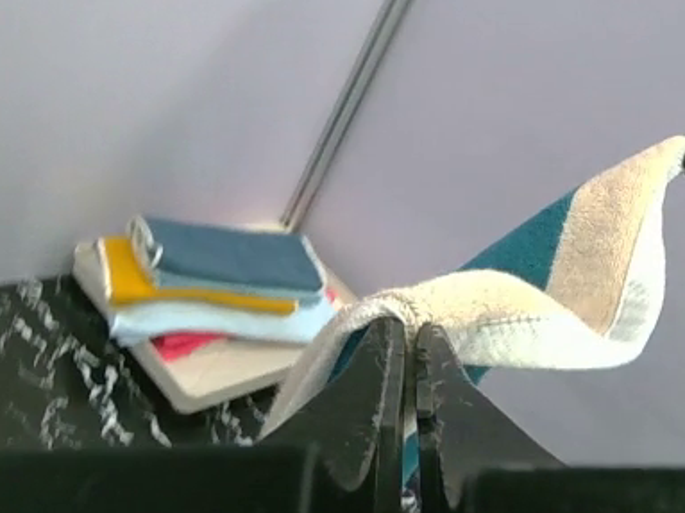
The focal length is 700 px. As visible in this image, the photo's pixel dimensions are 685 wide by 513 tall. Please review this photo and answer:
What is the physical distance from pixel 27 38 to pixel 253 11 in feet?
0.894

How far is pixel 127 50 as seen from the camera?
0.816 m

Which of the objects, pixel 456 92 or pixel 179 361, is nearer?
pixel 179 361

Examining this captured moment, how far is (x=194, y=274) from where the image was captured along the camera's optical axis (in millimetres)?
903

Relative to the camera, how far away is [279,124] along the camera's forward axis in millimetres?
1072

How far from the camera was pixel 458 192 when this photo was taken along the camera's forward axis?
101.5 centimetres

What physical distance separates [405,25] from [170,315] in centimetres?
54.0

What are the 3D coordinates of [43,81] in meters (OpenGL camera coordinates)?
(-0.316, 0.187, -0.777)

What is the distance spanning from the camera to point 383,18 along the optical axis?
1.043m

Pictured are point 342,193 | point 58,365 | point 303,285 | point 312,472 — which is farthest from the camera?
point 342,193

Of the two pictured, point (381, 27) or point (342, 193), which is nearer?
point (381, 27)

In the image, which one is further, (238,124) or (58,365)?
(238,124)

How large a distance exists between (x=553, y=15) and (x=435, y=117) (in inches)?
8.91

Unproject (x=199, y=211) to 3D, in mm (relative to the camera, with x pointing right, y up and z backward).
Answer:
(-215, 69, -1094)

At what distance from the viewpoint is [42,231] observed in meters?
0.920

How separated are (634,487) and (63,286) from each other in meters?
1.014

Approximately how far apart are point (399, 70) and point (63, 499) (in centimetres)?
106.9

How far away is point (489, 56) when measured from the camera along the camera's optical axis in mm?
954

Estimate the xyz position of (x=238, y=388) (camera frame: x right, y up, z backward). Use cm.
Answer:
(-13.0, -16.9, -91.3)

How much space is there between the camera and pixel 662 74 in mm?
803

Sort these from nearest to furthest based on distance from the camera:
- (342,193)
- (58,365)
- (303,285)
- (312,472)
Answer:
(312,472), (58,365), (303,285), (342,193)

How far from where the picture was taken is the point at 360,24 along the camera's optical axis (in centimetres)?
103.2
